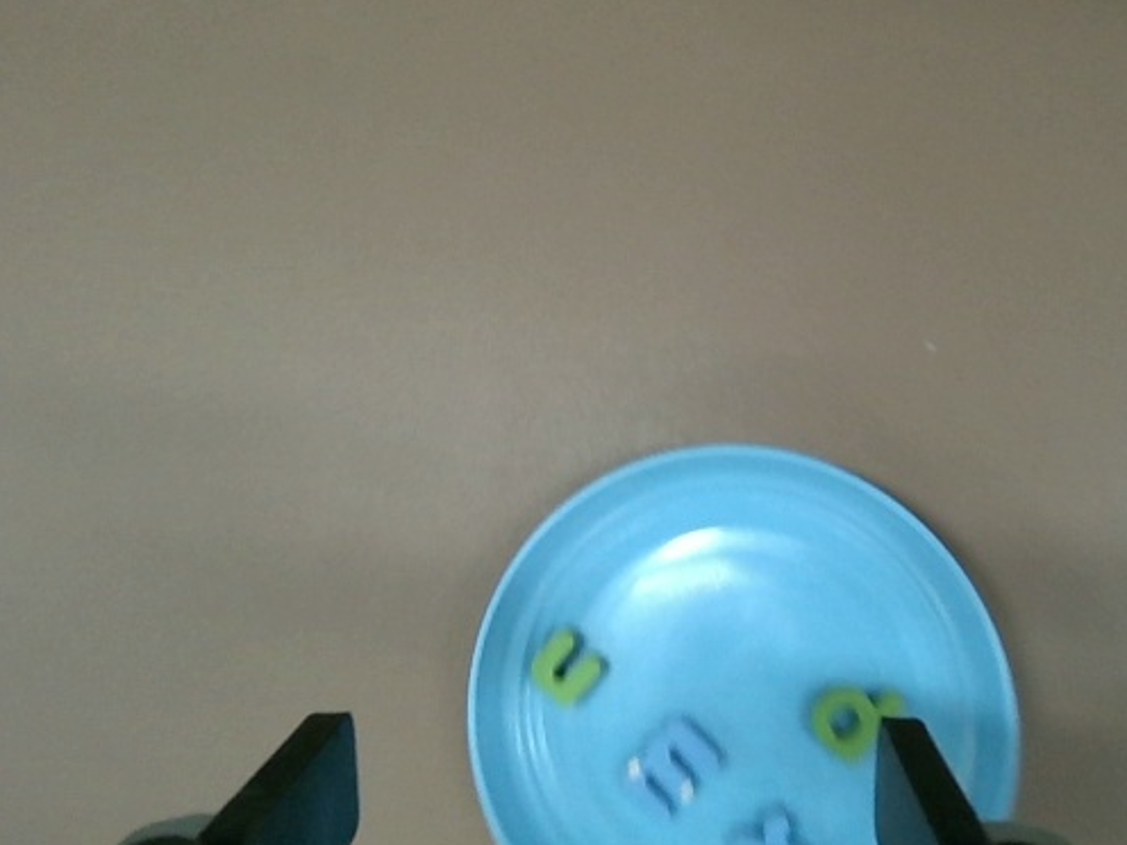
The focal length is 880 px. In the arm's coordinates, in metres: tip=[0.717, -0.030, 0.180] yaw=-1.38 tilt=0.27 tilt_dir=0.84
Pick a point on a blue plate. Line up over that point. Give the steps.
Blue plate: pixel (705, 632)
Where the gripper would land: (721, 650)
Error right in the picture ≈ -0.006 m
Error up in the picture ≈ 0.007 m
Picture right, in the arm's axes = (cos(yaw), sin(yaw)) = (cos(-1.38), sin(-1.38)) = (0.190, -0.982)
Picture up, in the arm's axes = (-sin(yaw), cos(yaw)) = (0.982, 0.190)
Move = error right × picture right + error up × picture up = -0.006 × (0.190, -0.982) + 0.007 × (0.982, 0.190) = (0.006, 0.007) m
Goal = tip + move = (0.717, -0.030) + (0.006, 0.007) = (0.723, -0.023) m
Distance to move = √(0.006² + 0.007²) = 0.009 m
Lined up before moving (within 0.02 m)? 0.009 < 0.02, so yes
